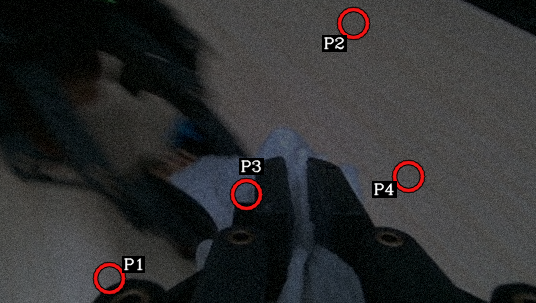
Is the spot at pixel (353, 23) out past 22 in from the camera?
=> no
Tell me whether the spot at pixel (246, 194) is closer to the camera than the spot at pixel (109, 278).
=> yes
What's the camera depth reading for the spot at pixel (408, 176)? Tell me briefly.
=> Roughly 8.6 in.
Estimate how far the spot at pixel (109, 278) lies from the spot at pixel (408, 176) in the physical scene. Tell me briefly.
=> Just about 7.3 in.
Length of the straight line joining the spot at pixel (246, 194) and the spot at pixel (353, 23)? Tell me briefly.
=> roughly 12.1 in
